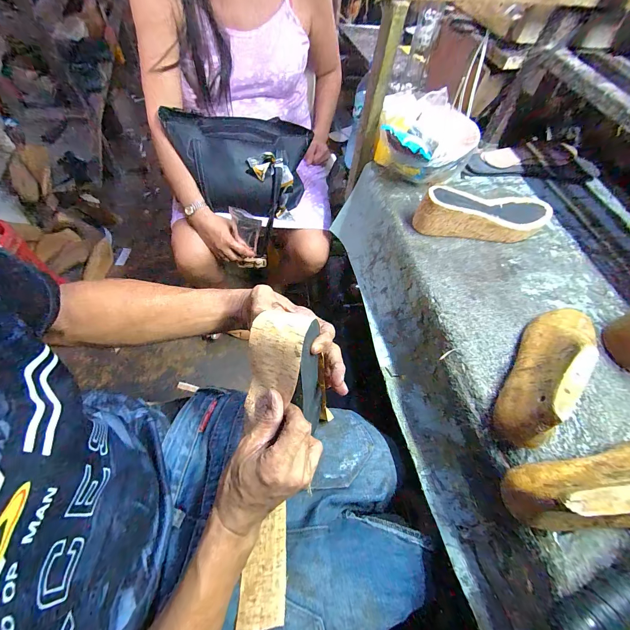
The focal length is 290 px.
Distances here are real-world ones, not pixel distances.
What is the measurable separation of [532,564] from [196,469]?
38.6 cm

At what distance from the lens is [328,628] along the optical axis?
331 mm

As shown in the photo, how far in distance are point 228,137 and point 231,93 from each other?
144 millimetres

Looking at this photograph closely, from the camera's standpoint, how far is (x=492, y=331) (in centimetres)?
40.4

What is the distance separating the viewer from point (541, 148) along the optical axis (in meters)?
0.620

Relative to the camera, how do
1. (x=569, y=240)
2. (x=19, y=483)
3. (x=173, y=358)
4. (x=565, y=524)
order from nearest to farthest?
1. (x=19, y=483)
2. (x=565, y=524)
3. (x=569, y=240)
4. (x=173, y=358)

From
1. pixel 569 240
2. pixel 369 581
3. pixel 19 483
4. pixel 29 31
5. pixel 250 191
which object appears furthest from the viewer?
pixel 29 31

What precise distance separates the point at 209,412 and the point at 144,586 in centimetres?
20.0

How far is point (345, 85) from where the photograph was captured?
0.904m

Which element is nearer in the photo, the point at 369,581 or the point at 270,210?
the point at 369,581

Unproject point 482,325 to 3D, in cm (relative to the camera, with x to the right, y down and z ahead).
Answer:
(23.5, 1.5, 40.9)

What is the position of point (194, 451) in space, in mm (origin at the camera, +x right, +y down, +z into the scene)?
(-163, 184, 394)

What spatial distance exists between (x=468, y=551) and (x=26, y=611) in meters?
0.420

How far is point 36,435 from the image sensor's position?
200mm

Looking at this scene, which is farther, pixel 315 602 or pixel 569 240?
pixel 569 240

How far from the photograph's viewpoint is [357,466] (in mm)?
433

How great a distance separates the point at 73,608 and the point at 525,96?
0.905 m

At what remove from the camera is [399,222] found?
0.503 meters

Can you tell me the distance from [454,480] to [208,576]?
312 mm

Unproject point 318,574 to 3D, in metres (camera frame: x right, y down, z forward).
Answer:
(0.005, 0.314, 0.354)

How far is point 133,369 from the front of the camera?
3.327 ft

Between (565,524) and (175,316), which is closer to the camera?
(565,524)

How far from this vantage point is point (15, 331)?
20.9 centimetres
